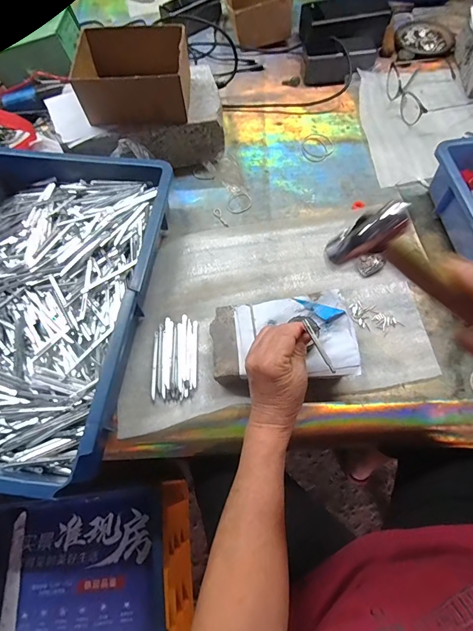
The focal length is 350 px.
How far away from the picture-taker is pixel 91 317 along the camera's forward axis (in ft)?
1.44

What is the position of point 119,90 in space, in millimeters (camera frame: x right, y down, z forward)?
(-154, -297, 460)

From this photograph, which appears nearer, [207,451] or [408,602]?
[408,602]

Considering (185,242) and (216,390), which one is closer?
(216,390)

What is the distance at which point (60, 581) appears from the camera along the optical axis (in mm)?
560

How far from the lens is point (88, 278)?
1.468 ft

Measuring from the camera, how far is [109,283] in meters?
0.45

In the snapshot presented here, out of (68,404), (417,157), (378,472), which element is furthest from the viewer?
(378,472)

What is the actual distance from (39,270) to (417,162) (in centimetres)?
58.4

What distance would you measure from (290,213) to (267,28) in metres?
0.41

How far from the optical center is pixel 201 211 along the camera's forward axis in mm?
548

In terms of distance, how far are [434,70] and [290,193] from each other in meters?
0.40

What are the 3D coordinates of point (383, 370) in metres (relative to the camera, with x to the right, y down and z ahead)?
(0.183, 0.069, 0.435)

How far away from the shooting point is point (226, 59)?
0.67 meters

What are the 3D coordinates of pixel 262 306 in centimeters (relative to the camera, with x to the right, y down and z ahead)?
(3.2, -1.1, 42.8)

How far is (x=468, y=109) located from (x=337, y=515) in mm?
857

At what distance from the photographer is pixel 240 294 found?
1.546 feet

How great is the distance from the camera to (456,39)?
669 mm

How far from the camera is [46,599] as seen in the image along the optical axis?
54.7 centimetres

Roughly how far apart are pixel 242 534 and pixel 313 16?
78.8 cm

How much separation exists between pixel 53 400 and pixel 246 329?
9.30 inches

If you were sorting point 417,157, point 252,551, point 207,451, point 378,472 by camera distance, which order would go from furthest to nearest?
point 378,472 → point 417,157 → point 207,451 → point 252,551

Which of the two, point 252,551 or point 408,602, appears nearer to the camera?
point 408,602
